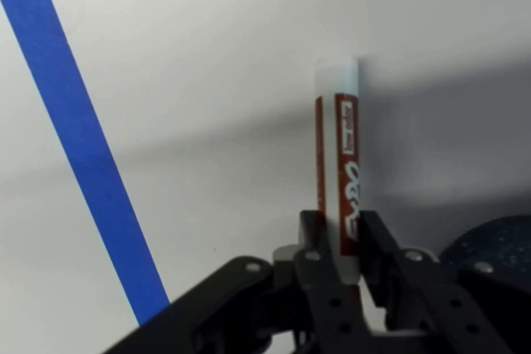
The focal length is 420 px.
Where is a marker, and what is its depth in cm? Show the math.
Location: (335, 72)
Edges: (317, 171), (359, 170)
Apparent size = sqrt((359 - 317)**2 + (171 - 170)**2) = 42 px
Actual size ~ 1.6 cm
Distance = focal length * actual size / apparent size = 420 * 1.6 / 42 = 16.0 cm
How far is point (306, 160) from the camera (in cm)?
19.8
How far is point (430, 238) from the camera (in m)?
0.207
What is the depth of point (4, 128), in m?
0.205
